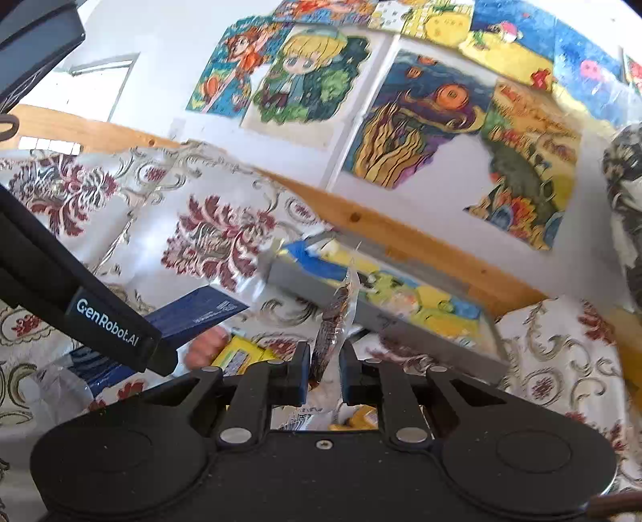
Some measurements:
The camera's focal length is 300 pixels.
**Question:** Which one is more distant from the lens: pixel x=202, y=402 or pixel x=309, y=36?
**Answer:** Looking at pixel x=202, y=402 and pixel x=309, y=36, the one further back is pixel x=309, y=36.

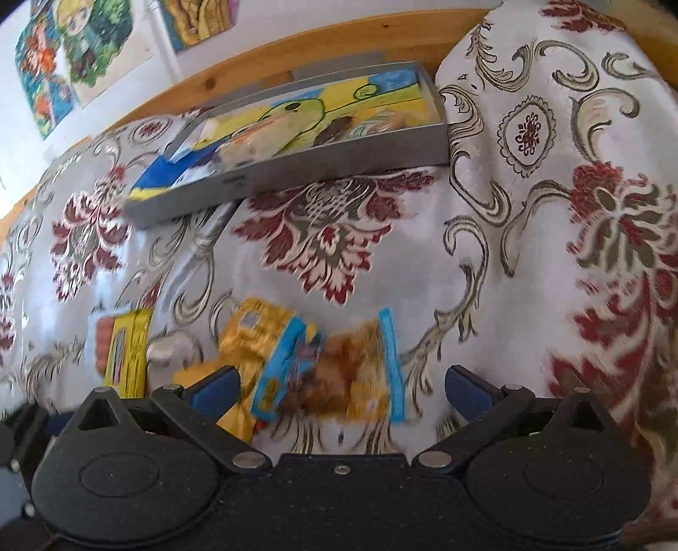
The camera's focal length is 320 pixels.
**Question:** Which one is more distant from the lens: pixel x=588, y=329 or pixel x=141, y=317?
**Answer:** Looking at pixel x=588, y=329 and pixel x=141, y=317, the one further back is pixel x=141, y=317.

